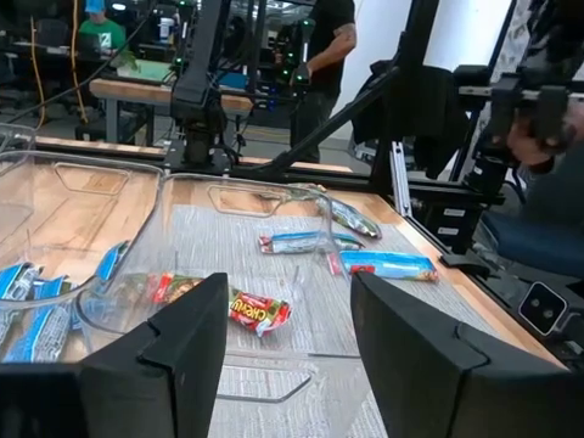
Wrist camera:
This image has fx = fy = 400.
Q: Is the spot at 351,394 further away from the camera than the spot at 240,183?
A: no
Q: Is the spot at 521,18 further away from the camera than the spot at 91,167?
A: yes
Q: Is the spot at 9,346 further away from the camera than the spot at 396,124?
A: no
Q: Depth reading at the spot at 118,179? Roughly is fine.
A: about 68 cm
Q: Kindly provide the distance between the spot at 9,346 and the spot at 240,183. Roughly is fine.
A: about 50 cm
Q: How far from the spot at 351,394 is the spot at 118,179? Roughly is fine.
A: about 56 cm
